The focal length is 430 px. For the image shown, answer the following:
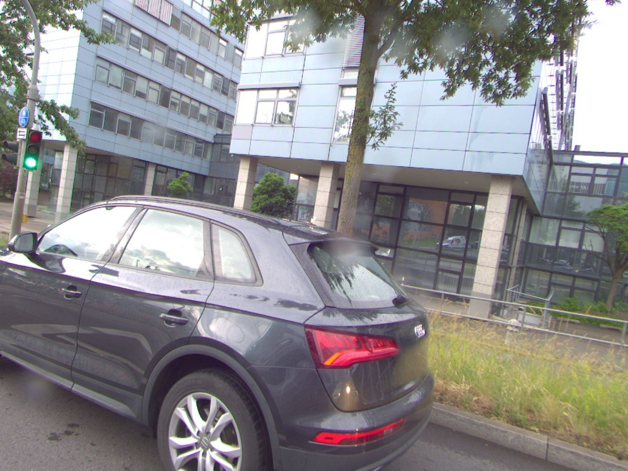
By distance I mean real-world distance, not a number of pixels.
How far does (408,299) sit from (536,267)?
29.8m

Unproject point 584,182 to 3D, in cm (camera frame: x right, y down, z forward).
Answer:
(1696, -321, 2837)

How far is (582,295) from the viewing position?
28130 millimetres

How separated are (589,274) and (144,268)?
30901mm

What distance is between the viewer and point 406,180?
2229 cm

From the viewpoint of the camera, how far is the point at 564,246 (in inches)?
1126

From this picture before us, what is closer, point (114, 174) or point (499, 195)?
point (499, 195)

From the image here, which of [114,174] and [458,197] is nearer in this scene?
[458,197]

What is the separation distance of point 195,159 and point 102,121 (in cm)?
905

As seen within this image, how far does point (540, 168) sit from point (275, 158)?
12.8 m

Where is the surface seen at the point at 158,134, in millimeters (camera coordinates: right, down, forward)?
(-14067, -8758, 37651)

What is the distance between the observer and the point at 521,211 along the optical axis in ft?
75.7

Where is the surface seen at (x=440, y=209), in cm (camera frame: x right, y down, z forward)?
(672, -132, 2354)

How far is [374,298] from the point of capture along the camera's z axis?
315 centimetres

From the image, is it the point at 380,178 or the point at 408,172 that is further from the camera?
the point at 380,178

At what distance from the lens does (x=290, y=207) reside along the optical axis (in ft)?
105

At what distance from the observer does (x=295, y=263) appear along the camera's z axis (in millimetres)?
2380

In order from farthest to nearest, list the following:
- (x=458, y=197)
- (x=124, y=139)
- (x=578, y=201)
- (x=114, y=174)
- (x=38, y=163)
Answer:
(x=114, y=174)
(x=124, y=139)
(x=578, y=201)
(x=458, y=197)
(x=38, y=163)

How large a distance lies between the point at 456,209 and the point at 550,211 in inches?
276

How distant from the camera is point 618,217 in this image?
1881cm

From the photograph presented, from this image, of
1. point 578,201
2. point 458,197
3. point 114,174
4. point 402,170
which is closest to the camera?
point 402,170

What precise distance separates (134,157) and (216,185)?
939 centimetres

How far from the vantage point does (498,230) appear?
1673cm
